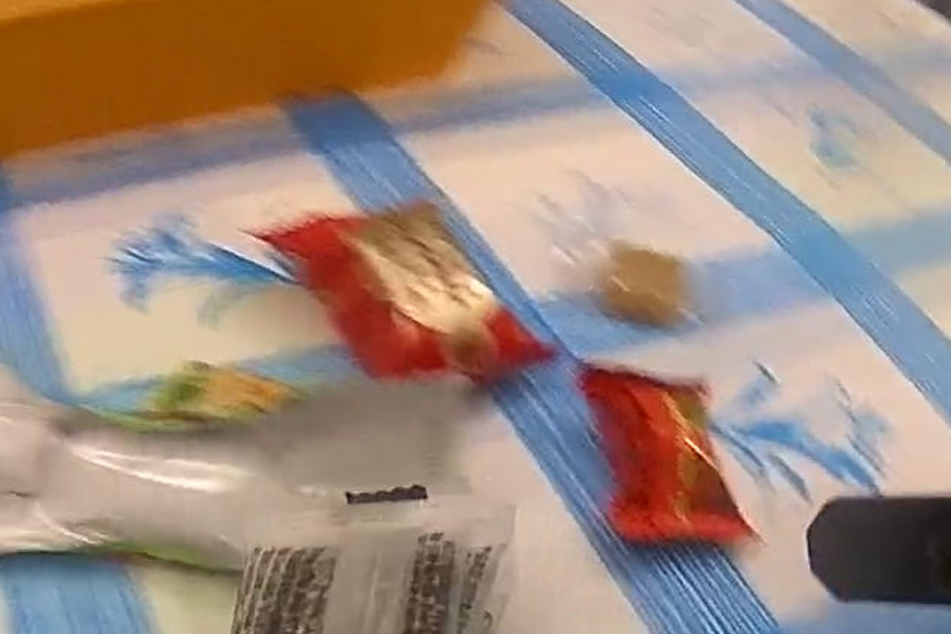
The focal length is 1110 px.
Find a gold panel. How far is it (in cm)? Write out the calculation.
Location: (411, 290)
Opposite edges: (381, 213), (480, 360)
Size in pixels = √((480 - 381)² + (360 - 213)²) = 177 px
Actual size ≈ 4.2 cm
Distance from the camera = focal length × actual size / size in pixels = 1110 × 4.2 / 177 = 26.3 cm
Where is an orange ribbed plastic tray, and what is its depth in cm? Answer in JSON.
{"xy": [113, 0], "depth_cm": 27.3}
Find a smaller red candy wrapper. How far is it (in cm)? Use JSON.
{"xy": [664, 454], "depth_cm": 22.5}
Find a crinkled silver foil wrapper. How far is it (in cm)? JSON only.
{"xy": [113, 484], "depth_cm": 21.0}
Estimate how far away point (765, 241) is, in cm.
30.9
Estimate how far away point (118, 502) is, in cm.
21.0
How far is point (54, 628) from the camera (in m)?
0.208
